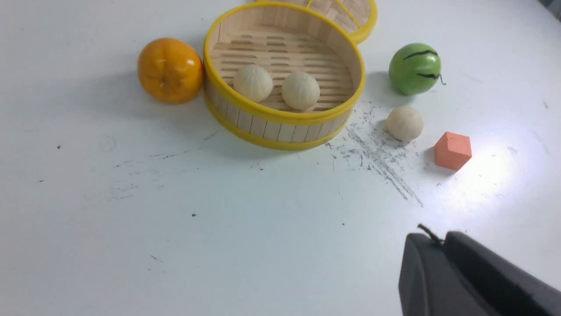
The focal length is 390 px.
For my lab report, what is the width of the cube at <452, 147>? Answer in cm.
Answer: 5.0cm
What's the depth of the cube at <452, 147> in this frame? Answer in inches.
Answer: 21.2in
